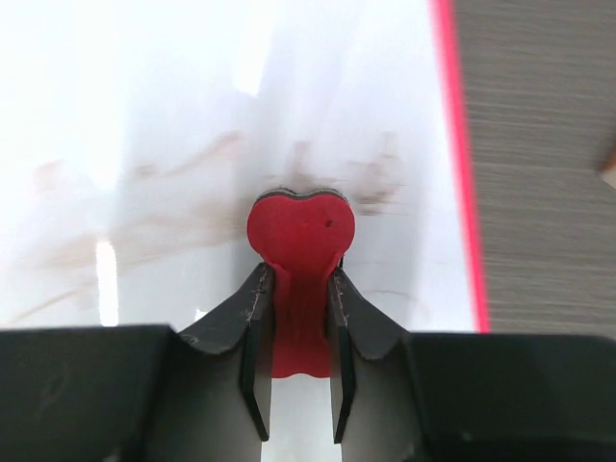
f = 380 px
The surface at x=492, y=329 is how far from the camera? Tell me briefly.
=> 244 mm or so.
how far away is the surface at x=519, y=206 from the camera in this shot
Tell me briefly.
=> Depth: 263 mm.
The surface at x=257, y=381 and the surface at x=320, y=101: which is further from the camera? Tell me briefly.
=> The surface at x=320, y=101.
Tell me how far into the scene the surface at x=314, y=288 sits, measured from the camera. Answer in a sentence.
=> The depth is 134 mm.
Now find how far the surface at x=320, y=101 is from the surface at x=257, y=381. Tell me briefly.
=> approx 100 mm
